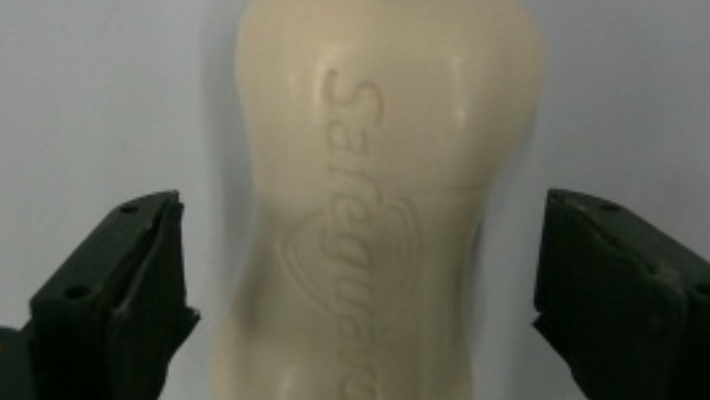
When point [687, 233] and point [423, 182] are compared by distance to the camera, the closer is point [423, 182].
Relative to the camera, point [281, 390] sits at a depth of 11 centimeters.
Point [615, 185] and point [567, 350] sit about 5 centimeters from each other.
As for point [567, 350] and point [102, 44], the farther away is point [102, 44].
Looking through the camera, point [564, 161] is about 13 centimeters away.
Measured point to point, point [102, 44] and point [564, 161] are 10 centimeters apart.
The camera sees point [615, 185] at a depth of 13 centimeters.
